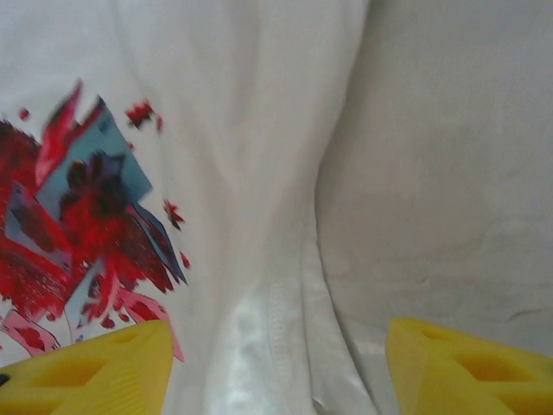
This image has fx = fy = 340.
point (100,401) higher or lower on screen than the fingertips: Lower.
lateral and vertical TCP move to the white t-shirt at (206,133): Left by 39 mm and up by 27 mm.
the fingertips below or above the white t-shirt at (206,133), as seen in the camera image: Below.
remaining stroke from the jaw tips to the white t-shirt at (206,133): 117 mm.
